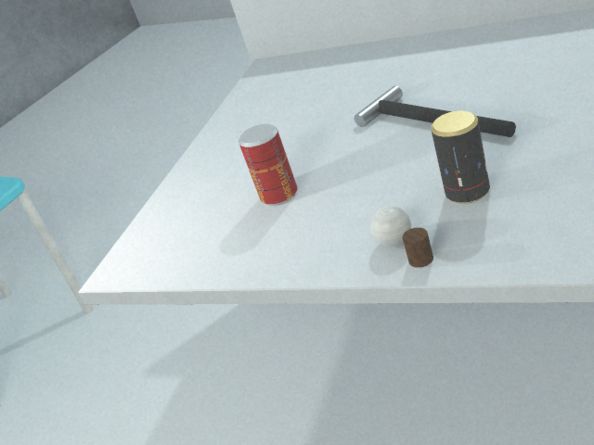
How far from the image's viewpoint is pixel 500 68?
4.704 ft

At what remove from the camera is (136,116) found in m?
3.40

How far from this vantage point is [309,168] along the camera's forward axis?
1.33 metres

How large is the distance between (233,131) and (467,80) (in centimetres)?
46.9

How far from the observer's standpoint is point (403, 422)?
1596 millimetres

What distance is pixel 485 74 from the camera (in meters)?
1.43

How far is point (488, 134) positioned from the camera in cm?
125.4

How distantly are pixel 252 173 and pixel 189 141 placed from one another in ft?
6.03

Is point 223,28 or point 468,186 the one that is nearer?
point 468,186

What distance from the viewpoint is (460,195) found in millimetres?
1106

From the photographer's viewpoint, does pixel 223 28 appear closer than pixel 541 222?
No

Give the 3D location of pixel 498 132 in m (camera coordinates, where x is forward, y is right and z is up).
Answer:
(1.226, 0.324, 0.145)

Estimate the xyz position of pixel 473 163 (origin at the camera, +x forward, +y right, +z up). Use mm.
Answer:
(1077, 249, 83)

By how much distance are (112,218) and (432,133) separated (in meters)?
1.83

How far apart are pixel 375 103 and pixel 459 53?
25.6 centimetres

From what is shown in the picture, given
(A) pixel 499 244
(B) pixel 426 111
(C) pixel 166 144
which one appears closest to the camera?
(A) pixel 499 244

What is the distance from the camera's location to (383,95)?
1423 mm
